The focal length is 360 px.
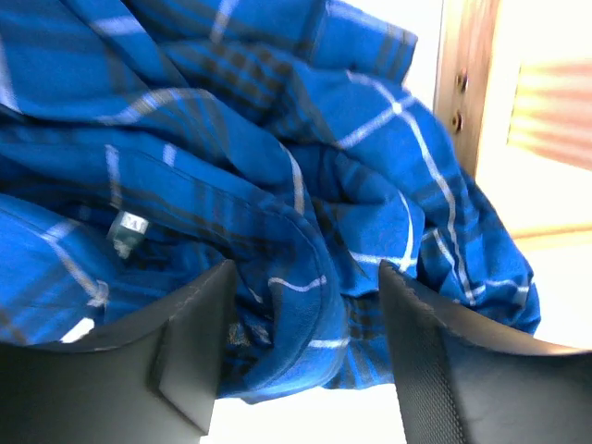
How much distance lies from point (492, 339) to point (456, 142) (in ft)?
0.516

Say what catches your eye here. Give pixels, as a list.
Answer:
- shirt [278, 139]

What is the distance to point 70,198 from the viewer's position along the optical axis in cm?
16.8

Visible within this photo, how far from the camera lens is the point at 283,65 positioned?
0.530 feet

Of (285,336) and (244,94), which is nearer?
(285,336)

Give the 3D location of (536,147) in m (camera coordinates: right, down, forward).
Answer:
(0.108, -0.034, 0.164)

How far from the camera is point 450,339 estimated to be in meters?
0.072

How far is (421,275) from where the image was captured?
0.696ft

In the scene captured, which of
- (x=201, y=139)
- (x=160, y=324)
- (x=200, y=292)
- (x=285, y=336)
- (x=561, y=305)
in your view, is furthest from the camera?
(x=561, y=305)

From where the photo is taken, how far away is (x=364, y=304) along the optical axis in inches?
7.12

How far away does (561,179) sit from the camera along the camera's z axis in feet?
0.815

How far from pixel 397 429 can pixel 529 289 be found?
0.209m

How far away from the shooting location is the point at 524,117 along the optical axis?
0.168 meters

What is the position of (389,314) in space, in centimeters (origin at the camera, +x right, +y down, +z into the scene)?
(3.0, 3.1, 12.0)

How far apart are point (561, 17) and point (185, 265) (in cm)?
25.1

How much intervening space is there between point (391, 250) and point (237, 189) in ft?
0.238

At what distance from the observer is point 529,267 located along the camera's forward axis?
0.635 feet

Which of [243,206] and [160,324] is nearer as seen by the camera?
[160,324]
